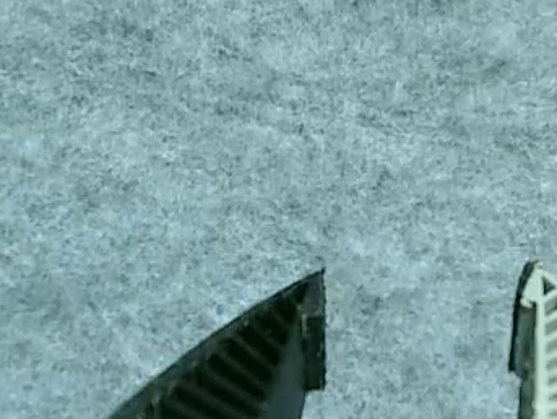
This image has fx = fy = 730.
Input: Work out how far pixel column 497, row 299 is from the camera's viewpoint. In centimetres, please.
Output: Its depth is about 16.2 centimetres.
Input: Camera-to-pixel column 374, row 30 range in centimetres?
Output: The camera is 17.5 centimetres from pixel column 374, row 30.
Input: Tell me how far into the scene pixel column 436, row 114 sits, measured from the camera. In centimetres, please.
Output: Looks like 17.1 centimetres.
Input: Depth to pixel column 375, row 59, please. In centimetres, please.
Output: 17.4 centimetres, roughly.
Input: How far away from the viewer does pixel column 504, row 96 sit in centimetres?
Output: 17.0 centimetres from the camera.
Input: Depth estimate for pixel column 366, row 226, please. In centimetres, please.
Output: 16.8 centimetres from the camera.
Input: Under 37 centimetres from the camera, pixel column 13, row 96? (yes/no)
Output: Yes
